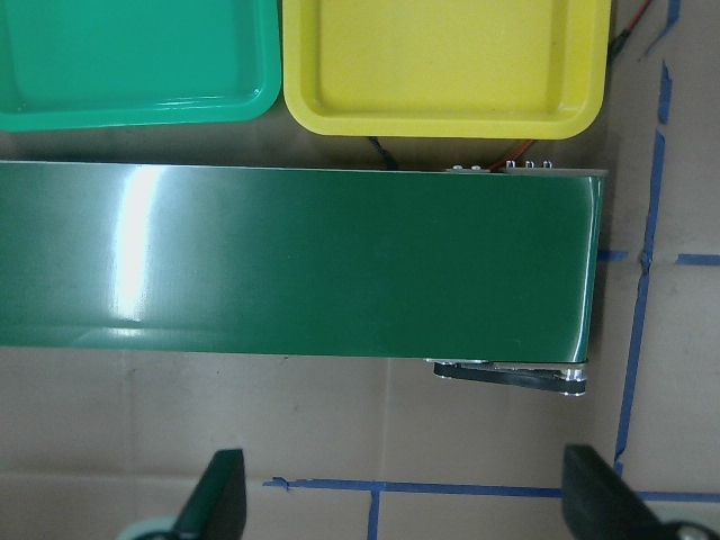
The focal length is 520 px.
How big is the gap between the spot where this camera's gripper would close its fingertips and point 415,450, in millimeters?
377

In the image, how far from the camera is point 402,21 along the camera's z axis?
44.6cm

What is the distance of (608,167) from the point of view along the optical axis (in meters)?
0.47

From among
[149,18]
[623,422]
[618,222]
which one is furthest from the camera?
[623,422]

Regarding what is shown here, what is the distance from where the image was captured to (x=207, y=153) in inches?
18.33

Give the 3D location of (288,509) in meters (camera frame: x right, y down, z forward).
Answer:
(-0.079, 0.245, 0.524)

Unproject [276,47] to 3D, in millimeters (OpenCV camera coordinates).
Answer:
(-73, -177, 421)

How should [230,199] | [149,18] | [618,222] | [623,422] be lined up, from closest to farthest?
1. [230,199]
2. [149,18]
3. [618,222]
4. [623,422]

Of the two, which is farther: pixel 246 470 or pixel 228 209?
pixel 246 470

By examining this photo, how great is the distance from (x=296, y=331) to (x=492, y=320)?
0.16m

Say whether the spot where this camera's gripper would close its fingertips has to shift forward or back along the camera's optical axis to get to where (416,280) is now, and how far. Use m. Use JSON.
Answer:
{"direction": "forward", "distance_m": 0.254}

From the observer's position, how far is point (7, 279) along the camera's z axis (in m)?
0.41

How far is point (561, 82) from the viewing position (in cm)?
45.3

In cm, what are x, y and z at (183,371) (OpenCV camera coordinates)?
(-17.6, 10.1, 49.9)

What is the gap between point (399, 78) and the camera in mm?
454

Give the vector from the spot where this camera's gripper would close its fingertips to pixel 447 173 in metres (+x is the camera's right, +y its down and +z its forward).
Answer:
(0.051, -0.131, 0.239)

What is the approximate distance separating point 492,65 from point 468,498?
0.41 meters

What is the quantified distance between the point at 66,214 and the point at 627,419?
1.755 feet

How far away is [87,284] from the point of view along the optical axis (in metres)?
0.41

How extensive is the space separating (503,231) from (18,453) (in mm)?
511

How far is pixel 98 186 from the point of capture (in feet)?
1.31

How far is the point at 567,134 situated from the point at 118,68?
38.9cm

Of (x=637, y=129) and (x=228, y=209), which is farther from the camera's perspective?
(x=637, y=129)

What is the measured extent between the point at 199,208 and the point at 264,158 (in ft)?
0.30

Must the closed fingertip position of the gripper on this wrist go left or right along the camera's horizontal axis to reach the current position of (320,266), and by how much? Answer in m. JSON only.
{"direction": "left", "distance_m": 0.048}

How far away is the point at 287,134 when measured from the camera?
0.46 metres

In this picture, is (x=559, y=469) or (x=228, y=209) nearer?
(x=228, y=209)
